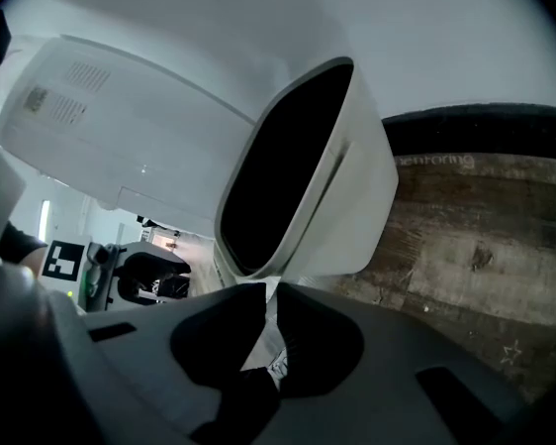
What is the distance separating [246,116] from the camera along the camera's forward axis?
293 millimetres

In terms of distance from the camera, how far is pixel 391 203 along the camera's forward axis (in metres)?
0.227

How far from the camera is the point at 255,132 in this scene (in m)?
0.245

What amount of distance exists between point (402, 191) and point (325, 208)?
0.237 metres

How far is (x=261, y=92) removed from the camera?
0.722 ft

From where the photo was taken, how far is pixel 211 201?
29.9 centimetres

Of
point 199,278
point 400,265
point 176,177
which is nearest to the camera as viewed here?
point 400,265

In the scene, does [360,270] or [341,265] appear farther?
[360,270]

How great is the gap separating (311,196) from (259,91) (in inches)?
10.31

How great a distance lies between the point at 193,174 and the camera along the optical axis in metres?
0.268

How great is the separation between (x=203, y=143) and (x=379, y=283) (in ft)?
1.388

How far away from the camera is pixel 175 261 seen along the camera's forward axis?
185 mm

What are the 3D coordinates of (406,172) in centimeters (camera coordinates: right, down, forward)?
(24.9, -9.2, 22.9)

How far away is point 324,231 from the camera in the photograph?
11.9 cm

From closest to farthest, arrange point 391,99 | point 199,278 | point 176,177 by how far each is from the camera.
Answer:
point 391,99, point 176,177, point 199,278

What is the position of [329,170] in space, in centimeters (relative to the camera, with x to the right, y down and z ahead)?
(3.6, -3.5, 9.6)

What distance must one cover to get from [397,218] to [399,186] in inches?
2.52

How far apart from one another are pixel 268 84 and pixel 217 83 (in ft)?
0.362

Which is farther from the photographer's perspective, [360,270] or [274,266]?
[360,270]

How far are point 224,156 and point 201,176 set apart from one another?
6.7 cm

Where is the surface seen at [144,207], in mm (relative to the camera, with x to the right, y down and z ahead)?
(-250, -25, 225)

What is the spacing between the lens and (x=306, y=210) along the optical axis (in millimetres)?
95

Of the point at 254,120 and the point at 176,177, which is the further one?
the point at 254,120
